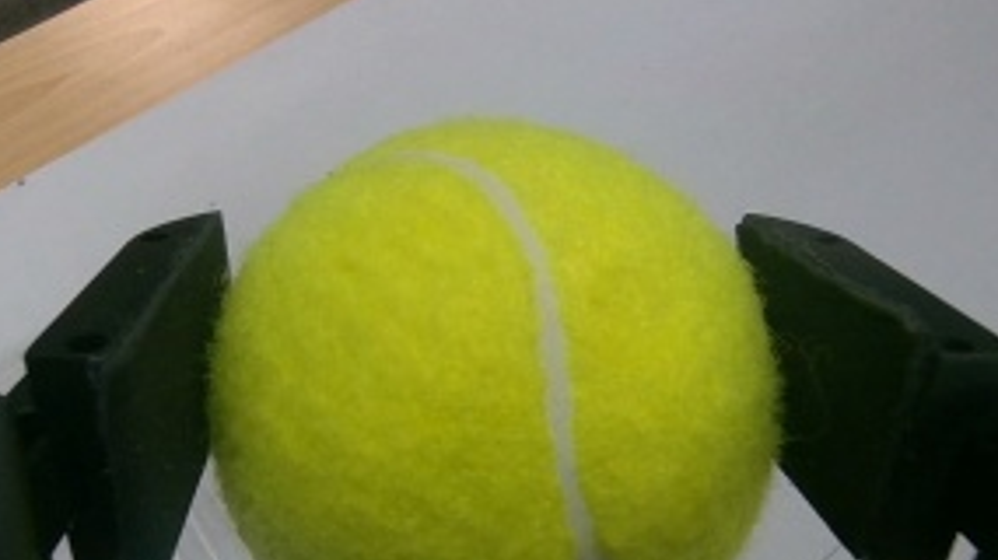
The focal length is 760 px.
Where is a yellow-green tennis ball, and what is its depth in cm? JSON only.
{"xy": [495, 404], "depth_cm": 7.7}
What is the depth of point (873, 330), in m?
0.082
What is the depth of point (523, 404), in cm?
7.7
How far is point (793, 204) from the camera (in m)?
0.301
